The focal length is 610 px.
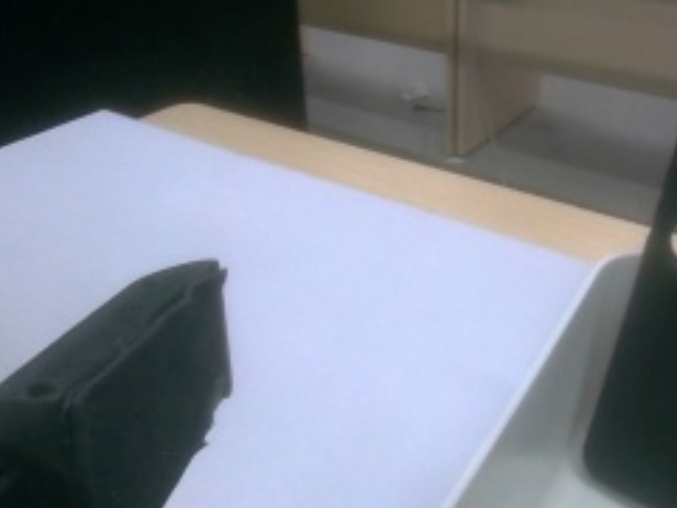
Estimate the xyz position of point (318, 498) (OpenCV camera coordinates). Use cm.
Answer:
(-0.8, 10.7, 27.3)

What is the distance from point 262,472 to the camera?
0.29 metres

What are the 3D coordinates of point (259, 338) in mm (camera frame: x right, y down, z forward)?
(-44, 49, 367)

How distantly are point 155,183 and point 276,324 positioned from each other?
218 millimetres

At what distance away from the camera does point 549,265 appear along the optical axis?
39.4 centimetres

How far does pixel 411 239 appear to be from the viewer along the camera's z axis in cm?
43.5

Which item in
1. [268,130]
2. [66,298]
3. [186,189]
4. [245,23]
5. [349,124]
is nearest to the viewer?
[66,298]

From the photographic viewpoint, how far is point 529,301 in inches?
14.41

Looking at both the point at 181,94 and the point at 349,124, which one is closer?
the point at 181,94

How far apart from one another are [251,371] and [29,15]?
1.16m

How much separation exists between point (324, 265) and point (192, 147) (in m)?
0.23

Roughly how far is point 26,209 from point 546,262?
0.40m

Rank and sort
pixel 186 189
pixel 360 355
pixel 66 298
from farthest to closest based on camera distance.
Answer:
pixel 186 189, pixel 66 298, pixel 360 355

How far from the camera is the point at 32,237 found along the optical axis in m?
0.48

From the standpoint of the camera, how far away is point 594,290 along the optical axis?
229 mm

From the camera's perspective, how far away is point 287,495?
277 millimetres

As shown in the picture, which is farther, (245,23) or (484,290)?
(245,23)

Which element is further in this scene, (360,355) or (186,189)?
(186,189)

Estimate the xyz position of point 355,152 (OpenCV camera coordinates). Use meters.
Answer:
(0.018, -0.098, 0.594)

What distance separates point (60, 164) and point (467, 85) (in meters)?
1.42

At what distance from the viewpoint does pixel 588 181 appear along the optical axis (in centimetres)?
172.3

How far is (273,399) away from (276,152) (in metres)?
0.33

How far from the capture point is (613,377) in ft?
0.78
